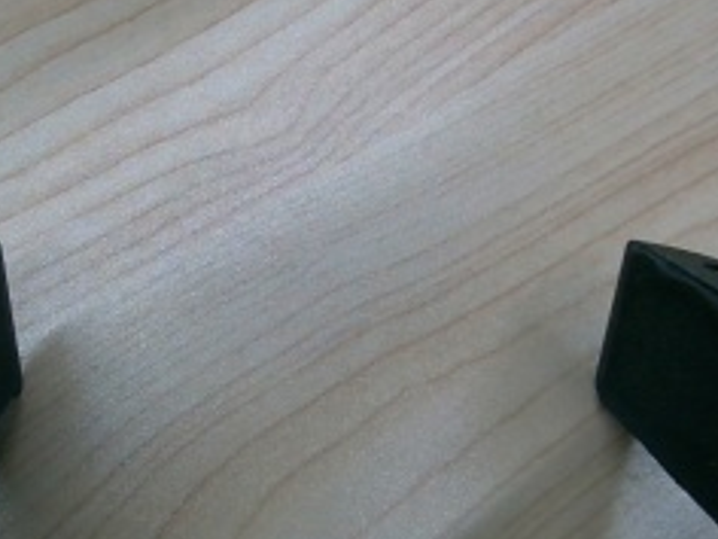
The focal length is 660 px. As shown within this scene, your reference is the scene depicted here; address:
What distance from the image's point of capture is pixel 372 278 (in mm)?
110

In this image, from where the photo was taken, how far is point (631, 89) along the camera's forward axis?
0.135m

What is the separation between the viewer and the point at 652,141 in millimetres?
130

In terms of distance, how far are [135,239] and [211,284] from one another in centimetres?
1.5

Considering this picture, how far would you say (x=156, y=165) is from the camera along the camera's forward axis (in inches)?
4.43

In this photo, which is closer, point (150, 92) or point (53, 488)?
point (53, 488)

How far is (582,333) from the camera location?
0.111 meters

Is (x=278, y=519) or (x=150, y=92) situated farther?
(x=150, y=92)

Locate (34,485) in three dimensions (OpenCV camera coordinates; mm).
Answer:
(-46, 31, 88)

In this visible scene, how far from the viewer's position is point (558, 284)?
0.375ft

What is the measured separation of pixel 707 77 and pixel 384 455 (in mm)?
99

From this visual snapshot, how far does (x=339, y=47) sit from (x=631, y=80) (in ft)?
0.185

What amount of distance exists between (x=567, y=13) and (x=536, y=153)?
0.118ft

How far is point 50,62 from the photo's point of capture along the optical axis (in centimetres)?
11.8

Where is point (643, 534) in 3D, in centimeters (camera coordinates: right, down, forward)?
(4.0, 3.8, 9.8)

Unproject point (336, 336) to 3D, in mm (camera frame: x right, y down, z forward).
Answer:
(-4, 11, 104)

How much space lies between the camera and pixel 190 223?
0.109 m

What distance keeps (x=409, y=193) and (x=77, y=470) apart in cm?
7.0

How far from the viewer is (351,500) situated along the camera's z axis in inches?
3.70

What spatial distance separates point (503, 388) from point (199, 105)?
0.236 feet

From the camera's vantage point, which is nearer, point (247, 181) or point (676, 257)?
point (676, 257)
